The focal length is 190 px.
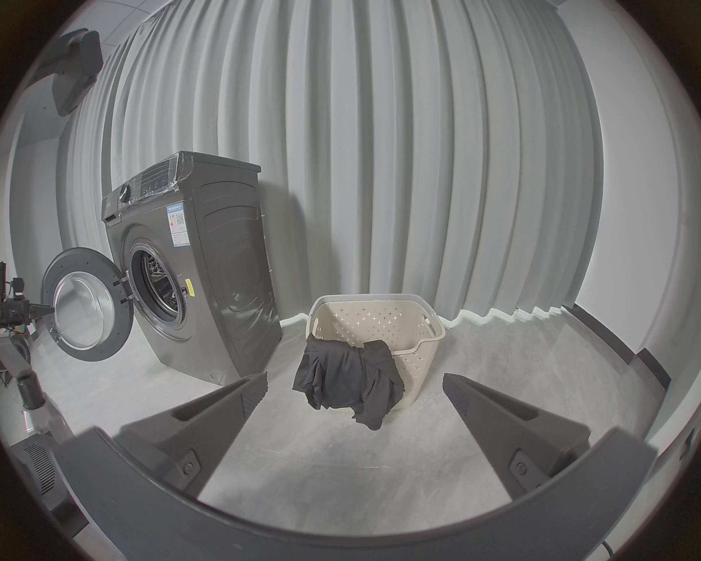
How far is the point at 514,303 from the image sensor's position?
3.338 ft

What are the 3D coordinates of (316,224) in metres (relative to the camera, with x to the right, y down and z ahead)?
(-0.173, -0.276, 0.911)

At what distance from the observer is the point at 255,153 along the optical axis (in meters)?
0.758

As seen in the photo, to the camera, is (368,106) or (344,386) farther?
(368,106)

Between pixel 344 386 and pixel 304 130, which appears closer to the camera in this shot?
pixel 344 386

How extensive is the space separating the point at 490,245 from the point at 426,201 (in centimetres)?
46.5

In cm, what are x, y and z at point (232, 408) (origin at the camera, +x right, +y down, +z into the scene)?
(-5.3, 5.7, 6.5)

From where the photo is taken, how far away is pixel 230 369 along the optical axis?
57.8 centimetres

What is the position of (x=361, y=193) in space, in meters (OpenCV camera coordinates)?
(0.046, -0.401, 0.826)

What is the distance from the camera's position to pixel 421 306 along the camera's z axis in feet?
2.096

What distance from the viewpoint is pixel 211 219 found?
1.494ft

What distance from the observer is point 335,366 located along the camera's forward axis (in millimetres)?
429

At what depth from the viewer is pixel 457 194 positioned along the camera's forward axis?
2.716 ft

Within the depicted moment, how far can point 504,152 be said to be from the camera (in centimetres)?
69.0

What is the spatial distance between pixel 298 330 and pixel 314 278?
0.319m

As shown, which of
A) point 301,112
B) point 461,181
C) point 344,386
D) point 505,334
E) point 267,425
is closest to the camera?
point 344,386

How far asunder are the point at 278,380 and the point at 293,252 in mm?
653

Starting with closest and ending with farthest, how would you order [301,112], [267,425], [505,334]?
[267,425] → [301,112] → [505,334]

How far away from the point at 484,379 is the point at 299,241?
110.4 centimetres

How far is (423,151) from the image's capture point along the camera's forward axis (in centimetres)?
75.4

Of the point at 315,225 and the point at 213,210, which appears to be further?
the point at 315,225

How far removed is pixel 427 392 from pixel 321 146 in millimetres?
1180

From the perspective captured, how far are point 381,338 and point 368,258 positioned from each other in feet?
1.418
